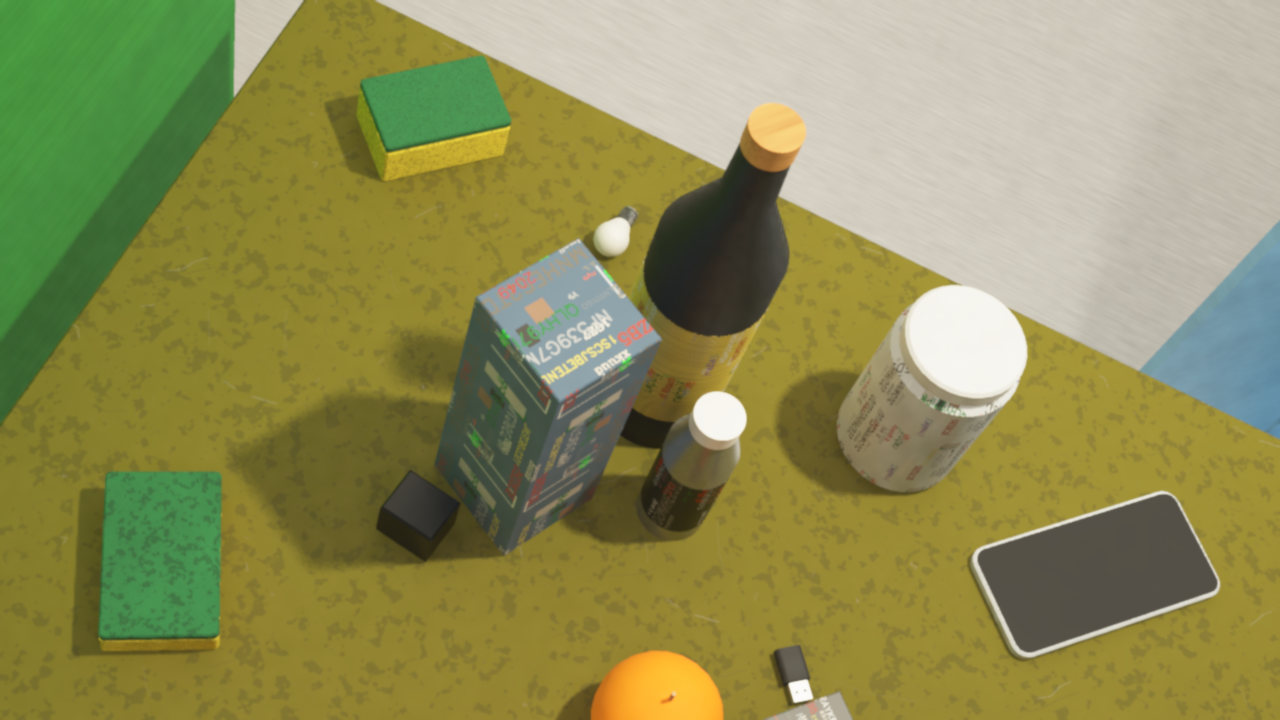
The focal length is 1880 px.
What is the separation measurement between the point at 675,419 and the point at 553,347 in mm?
201

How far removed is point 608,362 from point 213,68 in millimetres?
588

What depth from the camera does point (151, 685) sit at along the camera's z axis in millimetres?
1054

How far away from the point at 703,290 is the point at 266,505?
0.986 feet

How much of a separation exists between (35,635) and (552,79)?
1.404m

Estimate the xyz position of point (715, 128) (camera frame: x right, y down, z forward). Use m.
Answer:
(0.095, -0.290, 2.359)

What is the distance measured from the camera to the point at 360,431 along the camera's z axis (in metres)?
1.151

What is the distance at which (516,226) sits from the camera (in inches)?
48.90

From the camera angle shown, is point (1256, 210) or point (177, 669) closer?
point (177, 669)

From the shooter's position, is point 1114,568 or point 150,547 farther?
point 1114,568

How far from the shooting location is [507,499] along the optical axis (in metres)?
1.078

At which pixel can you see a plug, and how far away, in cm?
(794, 673), 112.5 cm

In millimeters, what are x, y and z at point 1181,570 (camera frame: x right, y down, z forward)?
(348, 135, 1211)

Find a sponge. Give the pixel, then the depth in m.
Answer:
(433, 117), 1.220 m

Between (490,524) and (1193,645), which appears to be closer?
(490,524)

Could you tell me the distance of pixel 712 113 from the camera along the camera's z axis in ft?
7.772

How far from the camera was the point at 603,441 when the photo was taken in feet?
3.505

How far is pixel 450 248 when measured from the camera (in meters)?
1.224

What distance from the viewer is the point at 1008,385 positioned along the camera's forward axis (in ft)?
3.599
